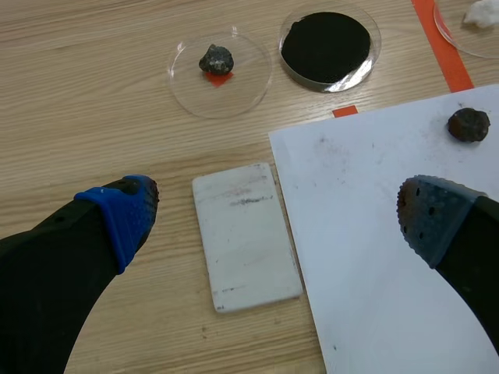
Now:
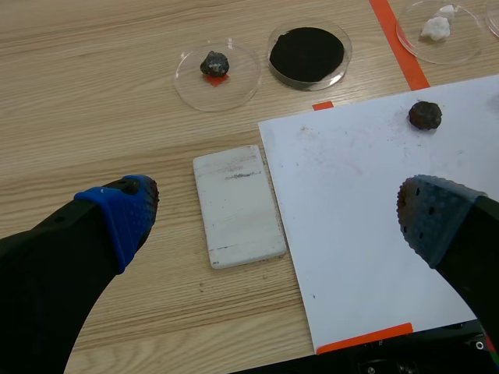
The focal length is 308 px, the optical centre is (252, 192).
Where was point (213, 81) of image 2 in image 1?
[214, 80]
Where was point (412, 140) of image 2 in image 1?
[451, 155]
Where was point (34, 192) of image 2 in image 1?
[11, 216]
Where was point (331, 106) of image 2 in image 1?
[355, 112]
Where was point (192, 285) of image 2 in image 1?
[193, 330]
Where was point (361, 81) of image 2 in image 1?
[390, 80]
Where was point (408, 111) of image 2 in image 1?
[447, 119]
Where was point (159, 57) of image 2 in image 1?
[151, 50]
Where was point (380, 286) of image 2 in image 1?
[411, 334]
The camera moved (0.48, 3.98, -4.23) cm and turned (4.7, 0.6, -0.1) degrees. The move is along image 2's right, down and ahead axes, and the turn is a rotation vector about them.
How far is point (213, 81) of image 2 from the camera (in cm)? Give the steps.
Match in image 1: (214, 80)
Lens distortion: small
With the camera's turn undone = (214, 80) rotated by (-4.7, -0.6, 0.1) degrees = (212, 108)
Disparity in y = 108 - 81 = 27 px
Pixels from centre = 108 - 192 = -84 px
Depth = (focal length × move down - pixels from centre × move ahead) / disparity = (308 × 3.98 - (-84) × (-4.23)) / 27 = (1225.84 - 355.32) / 27 = 870.52 / 27 = 32.2 cm
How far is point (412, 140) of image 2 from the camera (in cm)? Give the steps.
Match in image 1: (451, 155)
Lens distortion: small
With the camera's turn undone = (451, 155) rotated by (-4.7, -0.6, 0.1) degrees = (445, 181)
Disparity in y = 181 - 140 = 41 px
Pixels from centre = 181 - 192 = -11 px
Depth = (focal length × move down - pixels from centre × move ahead) / disparity = (308 × 3.98 - (-11) × (-4.23)) / 41 = (1225.84 - 46.53) / 41 = 1179.31 / 41 = 28.8 cm
